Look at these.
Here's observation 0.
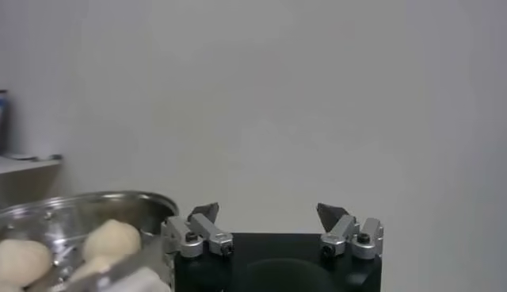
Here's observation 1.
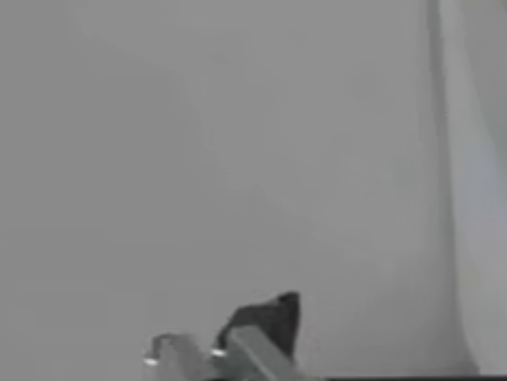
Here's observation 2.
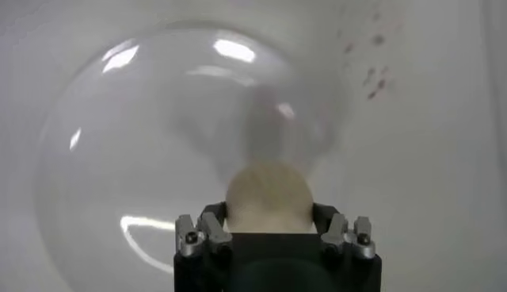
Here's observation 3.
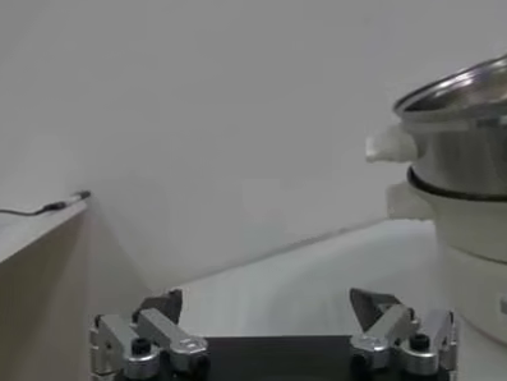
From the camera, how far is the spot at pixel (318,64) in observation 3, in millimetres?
679 millimetres
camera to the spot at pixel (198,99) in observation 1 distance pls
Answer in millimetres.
631 millimetres
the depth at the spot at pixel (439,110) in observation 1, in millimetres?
625 millimetres
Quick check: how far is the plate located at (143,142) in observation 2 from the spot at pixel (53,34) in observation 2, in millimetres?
156 millimetres
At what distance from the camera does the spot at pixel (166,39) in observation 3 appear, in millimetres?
685 millimetres
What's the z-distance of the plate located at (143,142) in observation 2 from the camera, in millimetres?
287 millimetres
